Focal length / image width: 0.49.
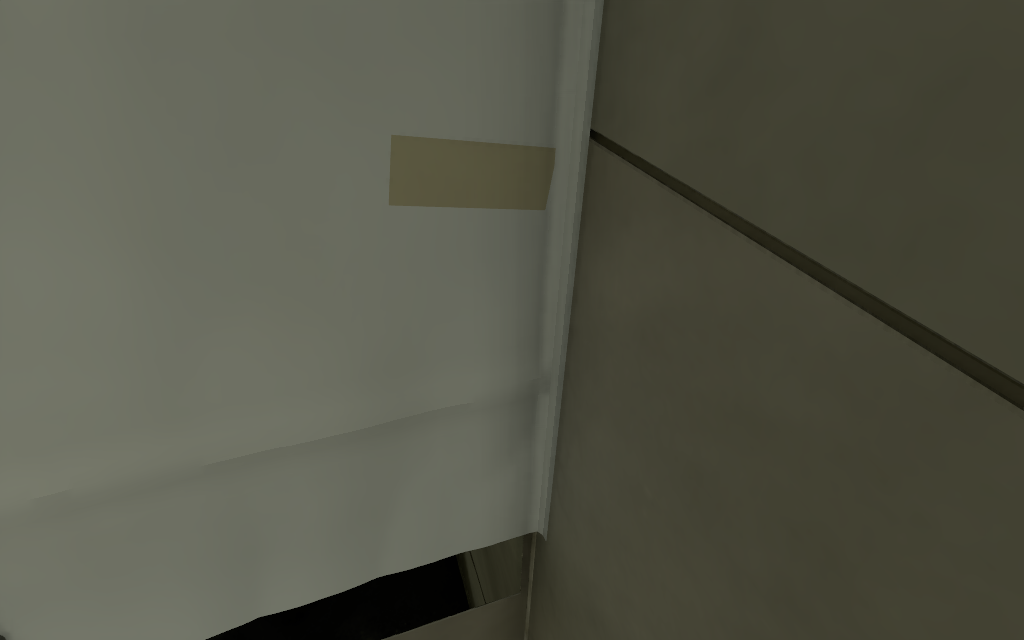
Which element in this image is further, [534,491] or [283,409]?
[534,491]

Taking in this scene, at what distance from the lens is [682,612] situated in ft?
0.57

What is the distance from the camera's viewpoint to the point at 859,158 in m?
0.09

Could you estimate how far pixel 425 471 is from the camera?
262 mm

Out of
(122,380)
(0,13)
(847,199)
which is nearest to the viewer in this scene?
(847,199)

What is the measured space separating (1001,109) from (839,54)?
1.10 inches

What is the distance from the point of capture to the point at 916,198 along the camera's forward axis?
80 millimetres

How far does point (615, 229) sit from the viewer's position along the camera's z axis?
0.17m

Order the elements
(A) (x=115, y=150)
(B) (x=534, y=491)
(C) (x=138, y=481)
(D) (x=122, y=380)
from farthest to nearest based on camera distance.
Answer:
(B) (x=534, y=491), (C) (x=138, y=481), (D) (x=122, y=380), (A) (x=115, y=150)

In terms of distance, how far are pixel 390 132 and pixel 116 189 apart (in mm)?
80

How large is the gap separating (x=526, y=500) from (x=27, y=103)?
272 millimetres

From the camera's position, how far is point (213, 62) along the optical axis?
0.14m

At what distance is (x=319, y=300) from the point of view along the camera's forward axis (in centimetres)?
19.0

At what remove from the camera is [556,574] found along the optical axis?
31.1 centimetres

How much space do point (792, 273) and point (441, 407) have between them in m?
0.17

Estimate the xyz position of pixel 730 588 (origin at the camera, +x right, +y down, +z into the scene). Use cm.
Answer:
(6.2, 7.6, 14.5)

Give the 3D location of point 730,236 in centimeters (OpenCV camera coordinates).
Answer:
(5.1, -2.0, 12.1)

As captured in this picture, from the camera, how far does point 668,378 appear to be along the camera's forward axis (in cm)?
15.6

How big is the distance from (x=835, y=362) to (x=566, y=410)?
0.15 meters

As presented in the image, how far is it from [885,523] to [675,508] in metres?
0.08

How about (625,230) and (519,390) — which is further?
(519,390)

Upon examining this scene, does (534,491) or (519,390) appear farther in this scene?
(534,491)

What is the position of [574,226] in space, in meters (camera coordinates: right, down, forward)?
(0.024, -0.036, 0.199)
